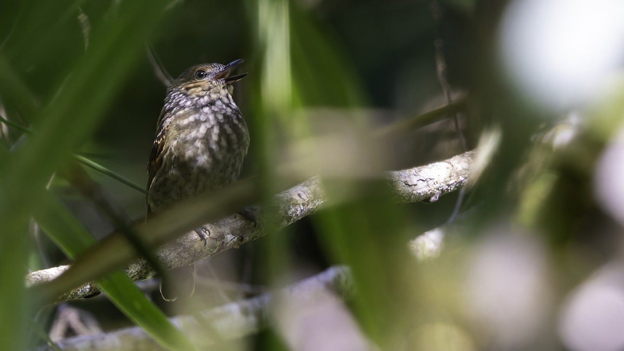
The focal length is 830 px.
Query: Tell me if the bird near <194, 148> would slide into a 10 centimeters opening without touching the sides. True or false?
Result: true
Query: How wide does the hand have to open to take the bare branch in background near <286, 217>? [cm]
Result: around 1.7 centimeters
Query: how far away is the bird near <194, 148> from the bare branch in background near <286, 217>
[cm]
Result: around 9.7 centimeters
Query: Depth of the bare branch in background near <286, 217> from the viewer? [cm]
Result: around 44.2 centimeters
